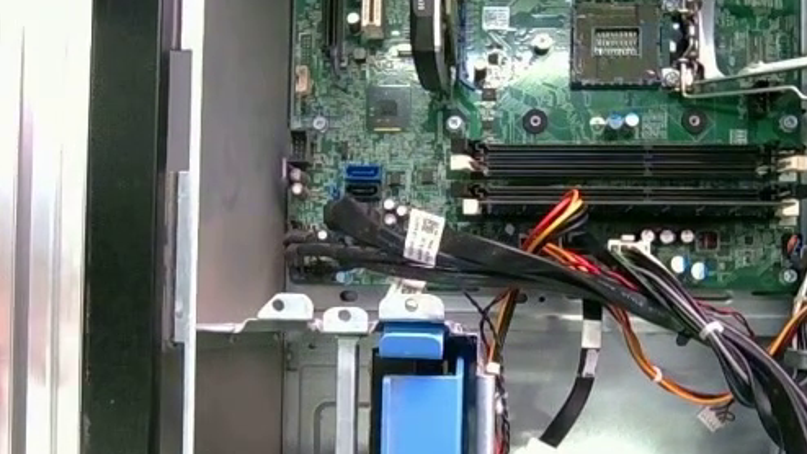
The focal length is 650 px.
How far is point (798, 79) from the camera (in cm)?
29.1
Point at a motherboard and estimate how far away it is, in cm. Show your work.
Position in the image: (490, 62)
Edges: (293, 103), (799, 103)
Apparent size = 799 - 293 = 506 px
Physical size ≈ 24.0 cm
Depth = focal length · physical size / apparent size = 650 · 24.0 / 506 = 30.8 cm
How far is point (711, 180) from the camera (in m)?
0.30
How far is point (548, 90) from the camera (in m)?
0.31
